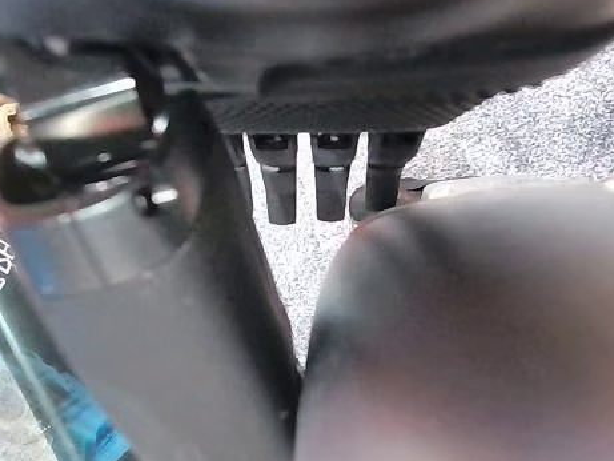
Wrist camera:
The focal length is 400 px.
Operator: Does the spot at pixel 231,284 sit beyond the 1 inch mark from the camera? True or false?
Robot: True
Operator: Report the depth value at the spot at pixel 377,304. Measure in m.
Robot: 0.086 meters
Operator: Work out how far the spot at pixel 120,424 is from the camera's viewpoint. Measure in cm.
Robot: 7.4 centimeters
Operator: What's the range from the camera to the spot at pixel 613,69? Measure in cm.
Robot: 55.0 centimeters
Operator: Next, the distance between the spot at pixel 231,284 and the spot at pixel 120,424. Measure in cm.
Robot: 3.7 centimeters
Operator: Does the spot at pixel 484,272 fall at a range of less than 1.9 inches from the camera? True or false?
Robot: False
